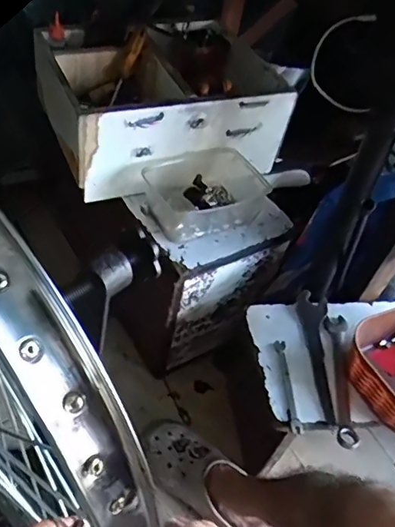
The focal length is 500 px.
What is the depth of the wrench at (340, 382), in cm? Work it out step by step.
Opposite edges: (334, 316), (348, 448)
Actual span across the line of sight ~ 18.2 cm
Span in pixels = sqrt((348 - 334)**2 + (448 - 316)**2) = 133 px
Depth = focal length * actual span / span in pixels = 500 * 18.2 / 133 = 68.4 cm
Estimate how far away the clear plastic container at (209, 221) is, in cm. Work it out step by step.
Opposite edges: (149, 208), (264, 176)
Actual span across the line of sight ~ 18.9 cm
Span in pixels = sqrt((264 - 149)**2 + (208 - 176)**2) = 119 px
Depth = focal length * actual span / span in pixels = 500 * 18.9 / 119 = 79.4 cm
